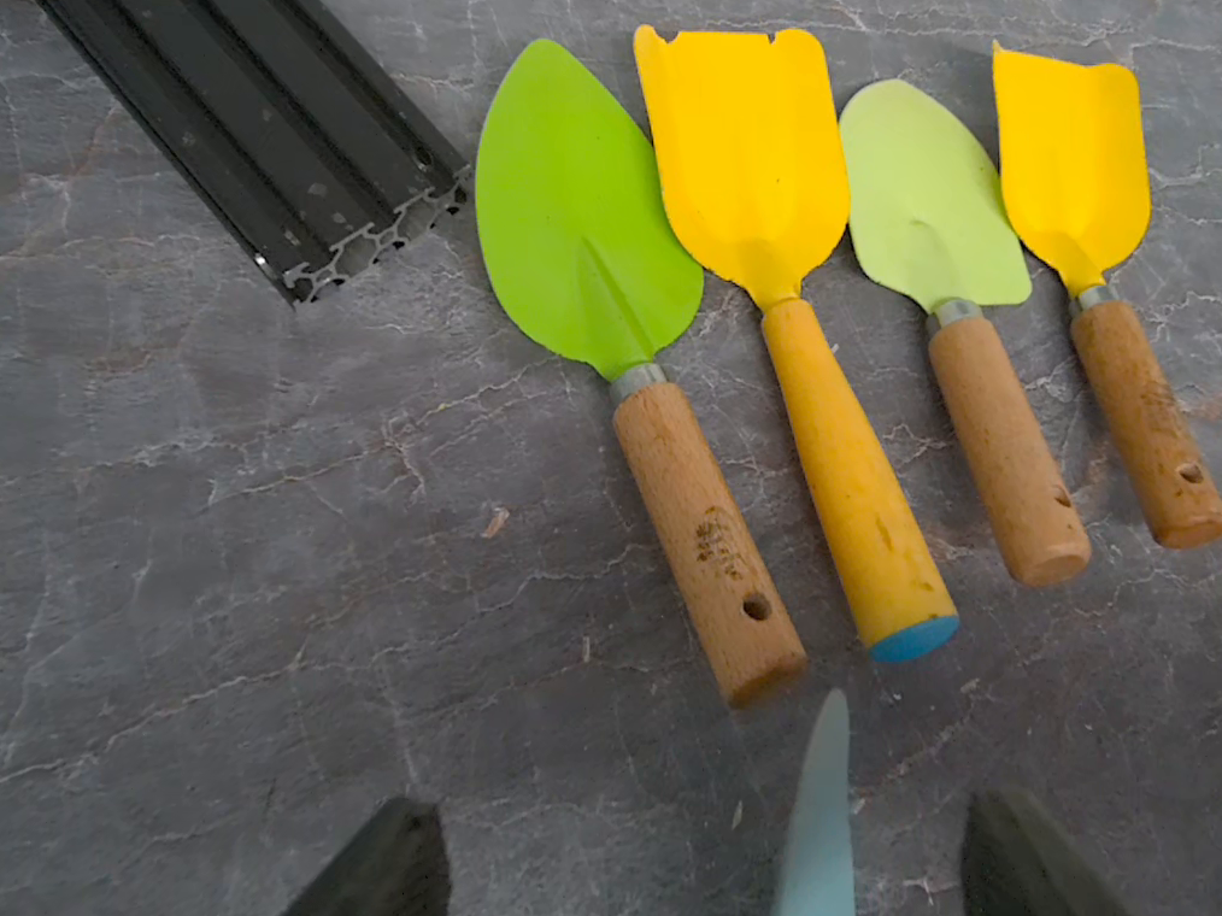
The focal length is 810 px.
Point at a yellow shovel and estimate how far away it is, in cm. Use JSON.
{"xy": [1063, 106], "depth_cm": 31.8}
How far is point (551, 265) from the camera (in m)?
0.243
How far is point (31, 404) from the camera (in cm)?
19.7
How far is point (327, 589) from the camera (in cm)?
19.9
